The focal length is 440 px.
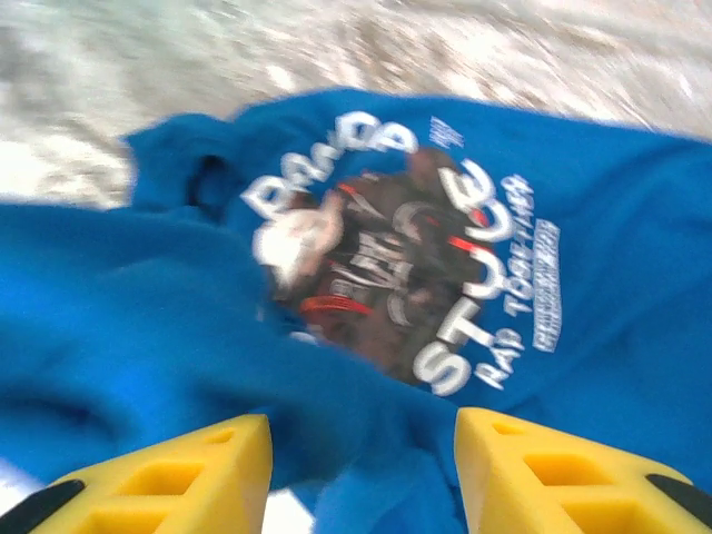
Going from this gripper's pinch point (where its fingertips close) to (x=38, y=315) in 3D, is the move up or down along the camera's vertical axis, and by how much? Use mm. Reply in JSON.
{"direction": "up", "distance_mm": 26}

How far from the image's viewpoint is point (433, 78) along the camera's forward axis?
0.35 meters

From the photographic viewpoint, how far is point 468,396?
10.46 inches

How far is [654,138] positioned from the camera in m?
0.30

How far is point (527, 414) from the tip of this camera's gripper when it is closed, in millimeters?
192

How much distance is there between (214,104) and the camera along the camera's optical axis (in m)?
0.37

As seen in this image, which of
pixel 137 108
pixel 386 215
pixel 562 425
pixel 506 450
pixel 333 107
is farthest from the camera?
pixel 137 108

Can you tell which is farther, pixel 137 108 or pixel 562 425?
pixel 137 108

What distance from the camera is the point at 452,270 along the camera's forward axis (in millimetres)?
277

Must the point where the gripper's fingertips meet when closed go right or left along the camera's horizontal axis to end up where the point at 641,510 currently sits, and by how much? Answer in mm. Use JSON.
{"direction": "right", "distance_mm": 36}

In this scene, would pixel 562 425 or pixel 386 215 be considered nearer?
pixel 562 425

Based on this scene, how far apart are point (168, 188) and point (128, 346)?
9.38 inches

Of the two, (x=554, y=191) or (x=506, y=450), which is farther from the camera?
(x=554, y=191)

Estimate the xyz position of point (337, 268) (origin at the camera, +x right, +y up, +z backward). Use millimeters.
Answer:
(-13, -1, -284)

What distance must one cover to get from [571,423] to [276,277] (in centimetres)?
20.2

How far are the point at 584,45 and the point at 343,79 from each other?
0.20m

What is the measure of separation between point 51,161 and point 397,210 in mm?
308

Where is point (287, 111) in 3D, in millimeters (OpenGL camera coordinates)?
(-52, 115, -320)

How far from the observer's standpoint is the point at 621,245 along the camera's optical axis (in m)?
0.28

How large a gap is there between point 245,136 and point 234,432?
0.26m

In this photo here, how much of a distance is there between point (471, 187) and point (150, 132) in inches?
8.87

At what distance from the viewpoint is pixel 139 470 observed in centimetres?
6.9

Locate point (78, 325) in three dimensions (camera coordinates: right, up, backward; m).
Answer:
(-0.058, -0.012, -0.089)

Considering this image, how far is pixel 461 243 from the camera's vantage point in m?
0.28

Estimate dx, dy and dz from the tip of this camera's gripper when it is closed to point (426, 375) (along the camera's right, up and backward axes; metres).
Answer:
(0.043, -0.033, -0.182)

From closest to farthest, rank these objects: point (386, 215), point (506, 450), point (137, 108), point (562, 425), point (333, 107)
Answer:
point (506, 450) → point (562, 425) → point (386, 215) → point (333, 107) → point (137, 108)

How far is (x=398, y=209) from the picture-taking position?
0.29 metres
